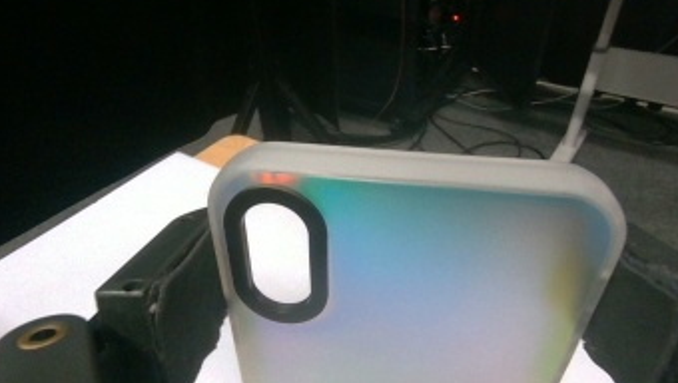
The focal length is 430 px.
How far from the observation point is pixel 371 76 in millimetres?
1575

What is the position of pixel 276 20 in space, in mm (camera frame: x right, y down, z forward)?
(-203, -553, 1434)

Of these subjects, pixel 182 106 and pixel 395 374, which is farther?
pixel 182 106

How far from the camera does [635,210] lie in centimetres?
135.1

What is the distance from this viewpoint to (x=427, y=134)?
1.765 m

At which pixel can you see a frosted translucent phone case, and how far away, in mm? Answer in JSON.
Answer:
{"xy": [407, 308], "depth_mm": 79}

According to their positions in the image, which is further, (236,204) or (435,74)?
(435,74)

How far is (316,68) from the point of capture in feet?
4.827

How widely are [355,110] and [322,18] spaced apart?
0.516 metres

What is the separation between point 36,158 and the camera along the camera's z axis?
1085 mm

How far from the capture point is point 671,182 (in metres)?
1.436

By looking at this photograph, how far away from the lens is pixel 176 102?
1.397 meters

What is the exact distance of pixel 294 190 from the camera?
7.1cm

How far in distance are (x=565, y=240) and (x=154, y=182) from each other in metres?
0.539

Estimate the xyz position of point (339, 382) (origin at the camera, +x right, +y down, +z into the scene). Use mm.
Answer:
(0, 40, 90)

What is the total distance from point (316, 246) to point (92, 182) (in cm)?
135.3

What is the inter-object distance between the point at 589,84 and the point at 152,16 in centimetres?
137.3

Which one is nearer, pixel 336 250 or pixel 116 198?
pixel 336 250
